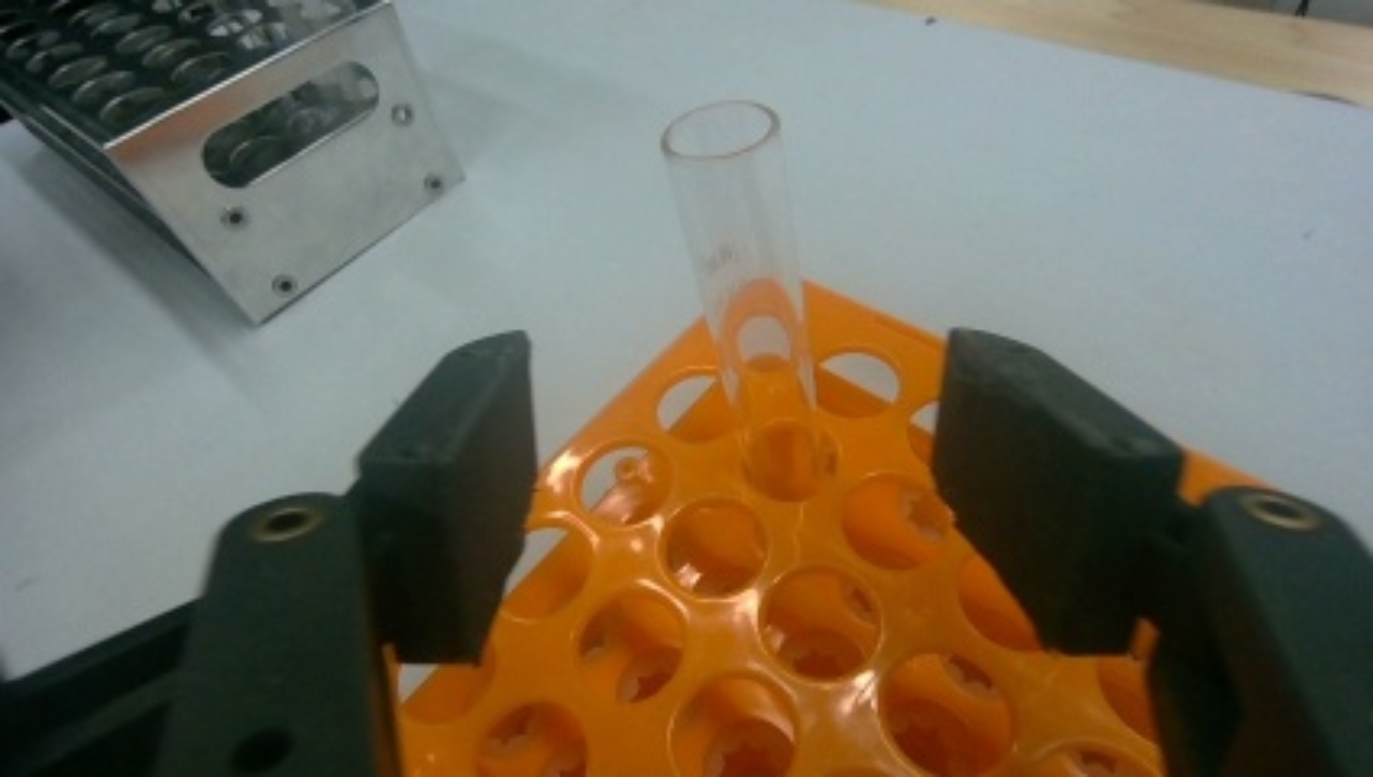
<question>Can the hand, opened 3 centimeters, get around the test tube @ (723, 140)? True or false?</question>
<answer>True</answer>
